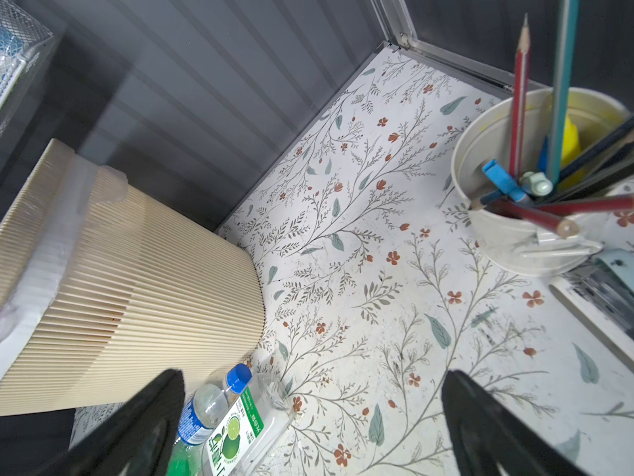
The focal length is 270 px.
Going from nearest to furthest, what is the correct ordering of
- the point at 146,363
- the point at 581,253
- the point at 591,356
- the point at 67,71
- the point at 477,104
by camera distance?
the point at 581,253 → the point at 591,356 → the point at 146,363 → the point at 477,104 → the point at 67,71

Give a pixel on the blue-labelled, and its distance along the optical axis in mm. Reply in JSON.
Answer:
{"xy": [201, 411], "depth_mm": 357}

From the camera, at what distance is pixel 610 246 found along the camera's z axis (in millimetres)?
220

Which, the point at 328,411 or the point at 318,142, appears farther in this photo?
the point at 318,142

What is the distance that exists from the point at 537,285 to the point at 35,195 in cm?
44.3

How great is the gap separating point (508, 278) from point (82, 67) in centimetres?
59.5

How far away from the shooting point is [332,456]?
0.29m

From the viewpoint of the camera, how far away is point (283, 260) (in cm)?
44.3

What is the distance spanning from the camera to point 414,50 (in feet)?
1.61

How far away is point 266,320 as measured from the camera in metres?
0.42

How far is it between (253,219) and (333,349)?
302 mm

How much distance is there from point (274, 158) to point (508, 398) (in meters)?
0.53

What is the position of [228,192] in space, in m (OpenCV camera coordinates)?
(-0.203, -0.098, 0.601)

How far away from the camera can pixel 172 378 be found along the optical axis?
0.09m

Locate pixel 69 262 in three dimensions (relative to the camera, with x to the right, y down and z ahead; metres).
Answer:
(-0.214, 0.020, 0.228)

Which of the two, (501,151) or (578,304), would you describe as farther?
(501,151)

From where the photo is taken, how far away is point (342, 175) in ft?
1.42

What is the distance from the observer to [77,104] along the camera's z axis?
0.40 metres
